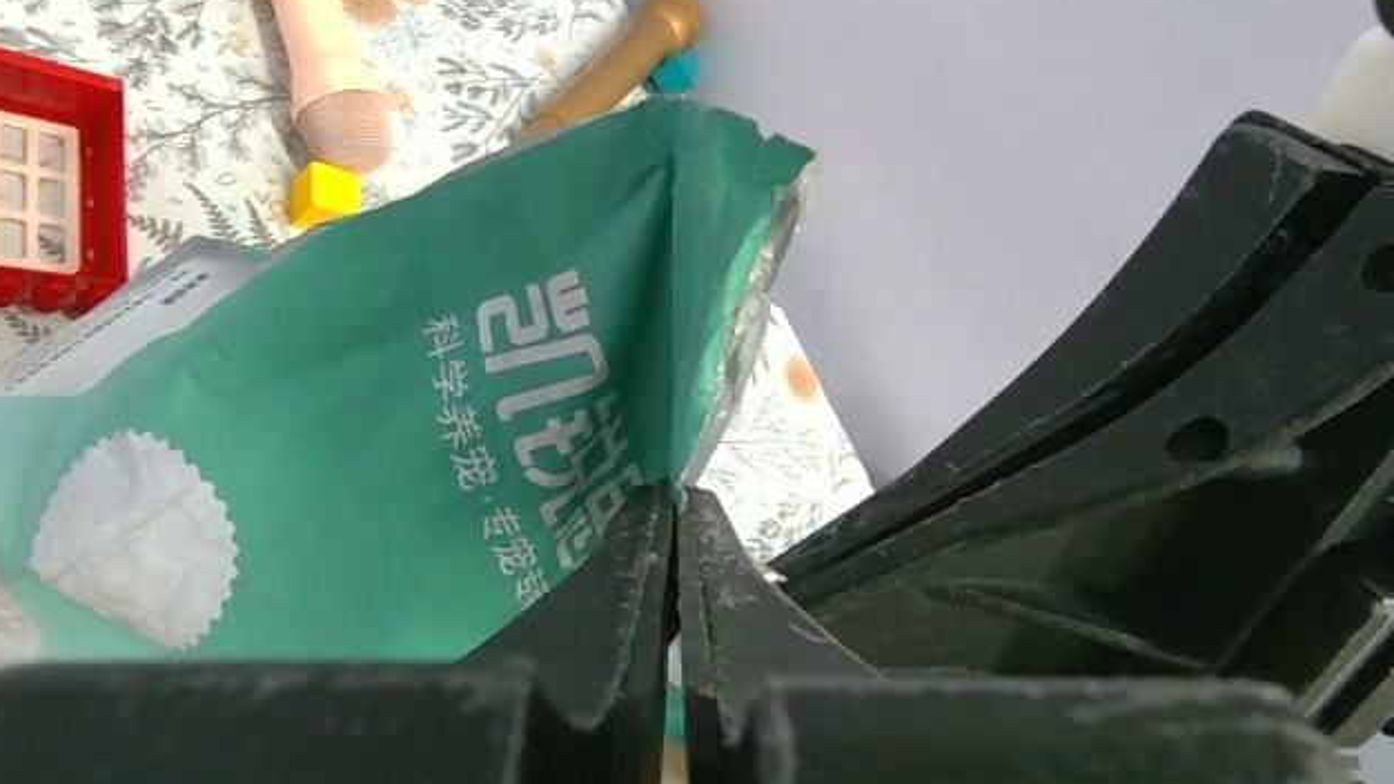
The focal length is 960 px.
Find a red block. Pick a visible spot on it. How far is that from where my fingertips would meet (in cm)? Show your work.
Where the fingertips would meet: at (671, 509), depth ≈ 14.9 cm
Red block: at (30, 206), depth ≈ 39.6 cm
Ahead = object depth − fingertip depth = 39.6 − 14.9 = 24.7 cm
Right of the fingertips ≈ -27.2 cm
Down from the fingertips ≈ -9.5 cm
Straight-line distance = √(ahead² + right² + down²) = √(24.7² + (-27.2)² + (-9.5)²) = 37.9 cm
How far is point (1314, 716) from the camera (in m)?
0.152
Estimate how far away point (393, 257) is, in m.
0.148
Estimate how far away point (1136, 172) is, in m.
0.645
